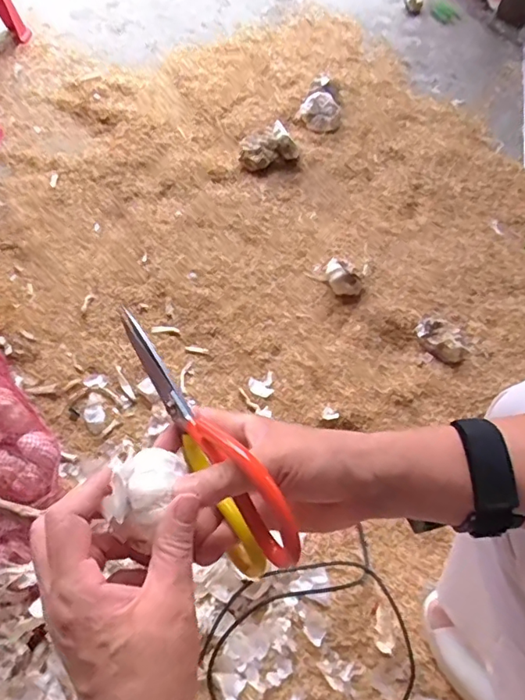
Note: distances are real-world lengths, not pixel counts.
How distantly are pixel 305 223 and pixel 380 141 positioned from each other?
26.7 cm

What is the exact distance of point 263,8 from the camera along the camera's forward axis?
128.6 cm

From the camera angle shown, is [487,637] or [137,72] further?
[137,72]

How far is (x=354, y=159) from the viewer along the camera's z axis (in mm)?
1043

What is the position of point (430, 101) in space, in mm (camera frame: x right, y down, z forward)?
(370, -545, 1164)

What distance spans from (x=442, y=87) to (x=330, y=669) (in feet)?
3.83

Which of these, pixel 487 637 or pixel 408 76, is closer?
pixel 487 637

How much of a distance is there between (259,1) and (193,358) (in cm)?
99.5

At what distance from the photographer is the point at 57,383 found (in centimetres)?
79.1

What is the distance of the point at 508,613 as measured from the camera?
46.0 centimetres

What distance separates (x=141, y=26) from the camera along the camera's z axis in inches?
48.42

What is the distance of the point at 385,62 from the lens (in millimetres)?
1190

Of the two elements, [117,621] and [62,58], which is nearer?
[117,621]

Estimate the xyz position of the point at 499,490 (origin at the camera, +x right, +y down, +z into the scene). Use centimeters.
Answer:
(13.9, 8.2, 31.0)

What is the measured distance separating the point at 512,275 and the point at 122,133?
780mm

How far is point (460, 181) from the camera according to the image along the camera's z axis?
1.05 m

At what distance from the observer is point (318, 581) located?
2.120 ft

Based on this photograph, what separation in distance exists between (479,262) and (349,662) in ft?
2.24

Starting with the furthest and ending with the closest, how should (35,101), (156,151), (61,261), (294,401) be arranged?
(35,101), (156,151), (61,261), (294,401)

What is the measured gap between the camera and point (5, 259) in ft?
2.94

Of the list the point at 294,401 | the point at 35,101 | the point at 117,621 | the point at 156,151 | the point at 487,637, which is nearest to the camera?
the point at 117,621

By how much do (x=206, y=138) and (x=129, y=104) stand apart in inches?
7.31

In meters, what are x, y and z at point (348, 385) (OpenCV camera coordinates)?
(0.130, 0.054, 0.805)
